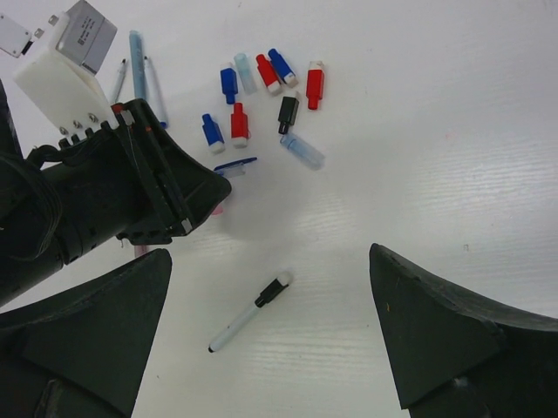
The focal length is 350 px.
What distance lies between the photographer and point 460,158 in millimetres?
269

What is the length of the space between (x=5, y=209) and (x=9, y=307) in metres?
0.382

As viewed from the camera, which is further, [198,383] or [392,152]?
[198,383]

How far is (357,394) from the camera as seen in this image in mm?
285

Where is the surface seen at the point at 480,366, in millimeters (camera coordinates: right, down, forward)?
(39, 30, 67)

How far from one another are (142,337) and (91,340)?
0.033 meters

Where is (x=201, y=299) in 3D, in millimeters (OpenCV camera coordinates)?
(-78, 87, 341)

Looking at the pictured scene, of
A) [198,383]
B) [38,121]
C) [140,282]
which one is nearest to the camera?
[140,282]

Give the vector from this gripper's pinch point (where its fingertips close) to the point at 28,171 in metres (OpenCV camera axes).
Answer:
(-0.109, -0.037, 0.005)

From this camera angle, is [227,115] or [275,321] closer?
[275,321]

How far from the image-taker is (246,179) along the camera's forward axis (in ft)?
1.088

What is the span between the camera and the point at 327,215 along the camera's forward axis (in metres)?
0.303

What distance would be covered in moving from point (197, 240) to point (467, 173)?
0.250m

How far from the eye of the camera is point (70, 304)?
0.282 ft

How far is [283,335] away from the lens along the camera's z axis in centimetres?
31.0

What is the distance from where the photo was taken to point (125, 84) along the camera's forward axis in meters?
0.390

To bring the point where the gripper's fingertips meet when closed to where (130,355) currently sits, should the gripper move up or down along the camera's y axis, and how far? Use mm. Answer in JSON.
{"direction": "down", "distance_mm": 27}

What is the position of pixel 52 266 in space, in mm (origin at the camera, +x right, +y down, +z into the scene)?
(-122, 29, 182)

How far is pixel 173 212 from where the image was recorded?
0.227m

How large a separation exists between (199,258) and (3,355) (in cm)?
28.7

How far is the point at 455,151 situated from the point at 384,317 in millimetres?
195

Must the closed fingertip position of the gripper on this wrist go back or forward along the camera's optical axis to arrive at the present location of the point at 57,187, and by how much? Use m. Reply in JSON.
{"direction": "forward", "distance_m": 0.035}

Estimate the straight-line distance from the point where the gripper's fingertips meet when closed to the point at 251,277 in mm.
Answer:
181

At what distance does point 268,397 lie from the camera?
311mm

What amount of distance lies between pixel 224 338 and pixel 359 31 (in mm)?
307

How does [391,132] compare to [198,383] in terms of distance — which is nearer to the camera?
[391,132]

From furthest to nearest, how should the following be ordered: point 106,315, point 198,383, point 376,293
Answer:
point 198,383, point 376,293, point 106,315
